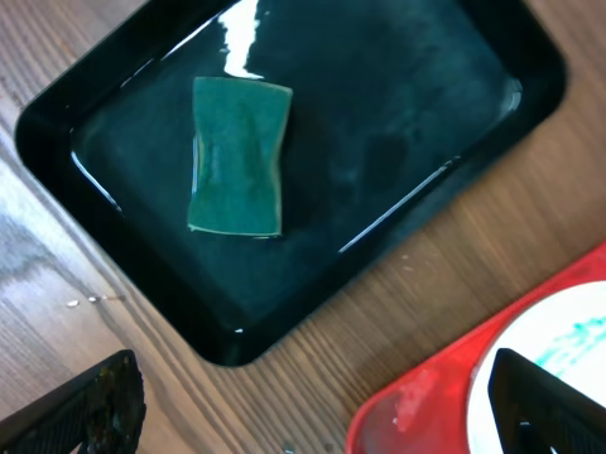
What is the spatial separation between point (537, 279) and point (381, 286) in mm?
110

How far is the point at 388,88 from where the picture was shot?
10.26 inches

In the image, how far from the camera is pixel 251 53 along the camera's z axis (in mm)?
257

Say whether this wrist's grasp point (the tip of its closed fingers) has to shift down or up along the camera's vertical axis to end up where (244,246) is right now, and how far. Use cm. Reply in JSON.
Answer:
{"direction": "up", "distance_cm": 2.1}

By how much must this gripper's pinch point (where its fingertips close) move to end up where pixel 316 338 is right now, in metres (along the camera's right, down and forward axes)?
(0.007, 0.042, 0.184)

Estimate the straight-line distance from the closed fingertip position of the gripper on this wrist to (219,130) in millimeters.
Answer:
172

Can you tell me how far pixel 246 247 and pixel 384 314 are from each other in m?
0.104

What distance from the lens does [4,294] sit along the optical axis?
271 millimetres

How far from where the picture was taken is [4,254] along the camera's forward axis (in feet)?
0.881

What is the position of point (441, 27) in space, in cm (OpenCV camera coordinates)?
(8.8, -12.8, 25.8)

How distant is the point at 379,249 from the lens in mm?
263

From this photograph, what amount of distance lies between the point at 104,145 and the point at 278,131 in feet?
0.367

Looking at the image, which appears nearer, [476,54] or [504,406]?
[504,406]

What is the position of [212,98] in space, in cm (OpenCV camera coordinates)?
(-5.1, -7.2, 23.2)

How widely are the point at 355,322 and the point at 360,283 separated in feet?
0.090

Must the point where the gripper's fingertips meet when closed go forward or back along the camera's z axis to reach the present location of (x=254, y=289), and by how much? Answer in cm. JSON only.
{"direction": "forward", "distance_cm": 17.7}

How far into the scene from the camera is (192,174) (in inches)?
10.37

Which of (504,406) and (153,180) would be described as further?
(153,180)

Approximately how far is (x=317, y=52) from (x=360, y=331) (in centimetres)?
18.5

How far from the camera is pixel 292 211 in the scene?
0.877 ft

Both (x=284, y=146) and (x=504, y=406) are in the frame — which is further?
(x=284, y=146)

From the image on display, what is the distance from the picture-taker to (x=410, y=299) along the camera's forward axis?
10.95 inches

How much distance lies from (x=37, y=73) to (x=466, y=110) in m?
0.271

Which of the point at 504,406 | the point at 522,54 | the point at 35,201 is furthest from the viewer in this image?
the point at 35,201

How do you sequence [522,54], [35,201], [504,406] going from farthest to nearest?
[35,201] > [522,54] > [504,406]

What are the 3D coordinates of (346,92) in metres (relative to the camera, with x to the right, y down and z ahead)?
(0.028, -0.086, 0.260)

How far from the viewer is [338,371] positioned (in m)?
0.282
